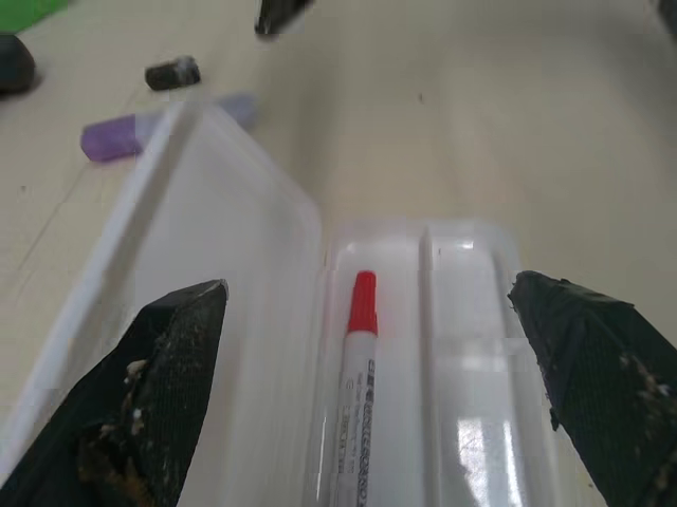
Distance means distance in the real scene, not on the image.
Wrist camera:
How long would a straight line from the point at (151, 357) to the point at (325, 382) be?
approx. 140 mm
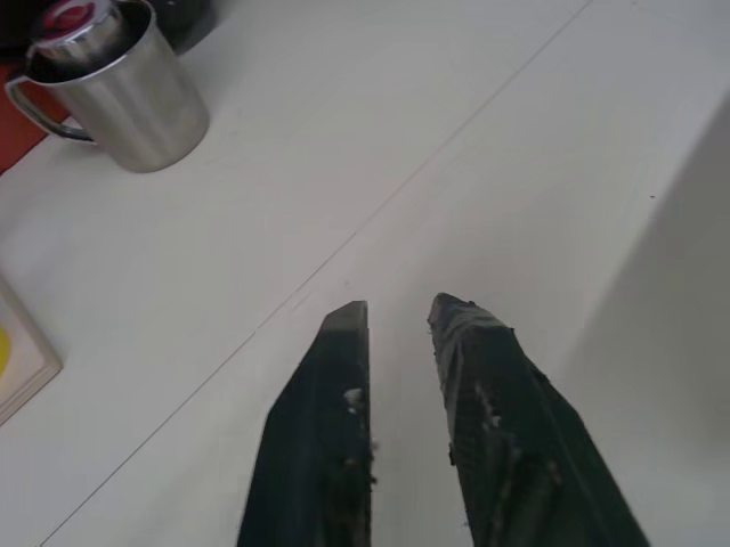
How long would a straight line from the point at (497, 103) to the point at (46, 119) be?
approx. 312 mm
